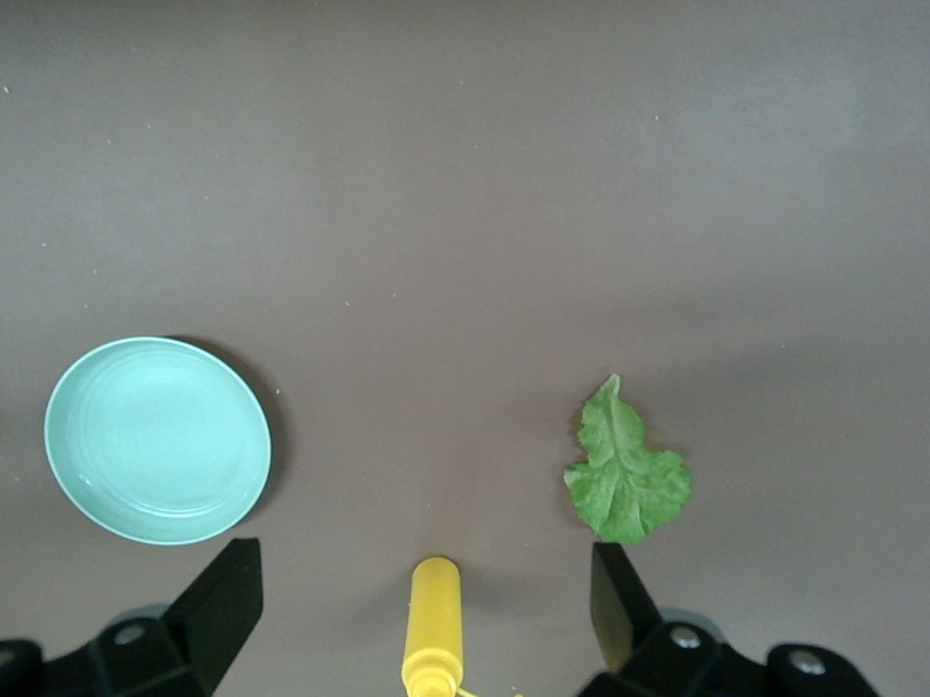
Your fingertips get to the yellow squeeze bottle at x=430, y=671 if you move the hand 2 cm to the left, 21 cm down and 23 cm forward.
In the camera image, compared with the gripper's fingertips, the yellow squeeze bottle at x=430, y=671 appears lower.
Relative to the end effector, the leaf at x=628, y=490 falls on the right.
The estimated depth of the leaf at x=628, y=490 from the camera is 55 cm.
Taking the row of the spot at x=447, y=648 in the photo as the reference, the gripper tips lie above it.
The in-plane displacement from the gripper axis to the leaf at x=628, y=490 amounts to 17 cm to the right and 12 cm down.
